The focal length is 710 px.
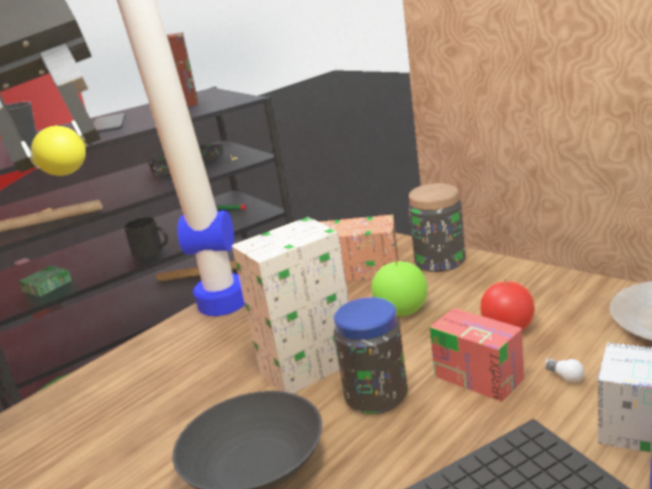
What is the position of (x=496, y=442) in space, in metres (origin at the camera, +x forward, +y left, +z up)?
(0.679, -0.165, -0.192)

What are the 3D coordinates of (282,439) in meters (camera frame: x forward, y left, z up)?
(0.753, 0.044, -0.204)

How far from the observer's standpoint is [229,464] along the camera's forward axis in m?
0.732

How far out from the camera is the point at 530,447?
2.165ft

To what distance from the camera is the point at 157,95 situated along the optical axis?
0.884 m

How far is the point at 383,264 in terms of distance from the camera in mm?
1051

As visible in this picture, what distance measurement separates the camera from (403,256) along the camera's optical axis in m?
1.118

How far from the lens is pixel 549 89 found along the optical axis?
47.13 inches

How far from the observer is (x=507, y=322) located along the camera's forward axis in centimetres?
84.0

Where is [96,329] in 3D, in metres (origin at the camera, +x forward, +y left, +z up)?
(1.933, 0.600, -0.223)

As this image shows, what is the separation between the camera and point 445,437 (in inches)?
28.28

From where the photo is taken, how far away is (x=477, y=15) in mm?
1235
